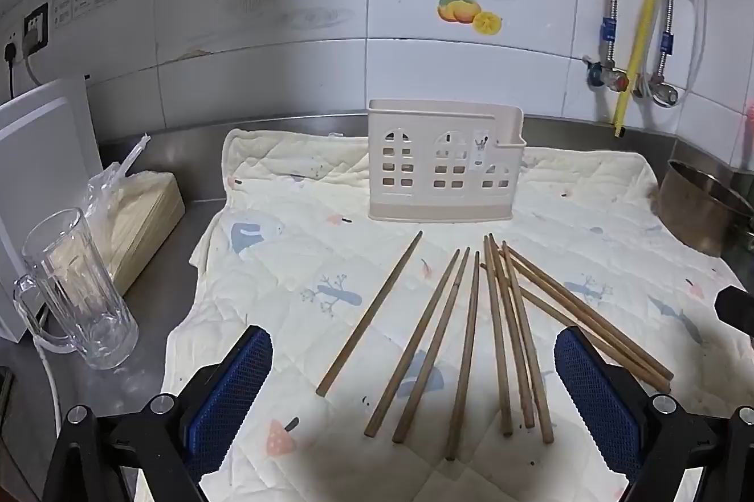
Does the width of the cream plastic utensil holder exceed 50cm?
no

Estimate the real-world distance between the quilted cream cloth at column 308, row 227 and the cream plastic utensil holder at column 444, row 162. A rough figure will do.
Measured point to point, the quilted cream cloth and the cream plastic utensil holder are 18cm apart.

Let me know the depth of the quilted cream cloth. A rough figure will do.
From the viewpoint of this photo, the quilted cream cloth is 42cm away.

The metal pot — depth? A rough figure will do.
Measured from the camera, the metal pot is 39cm away.

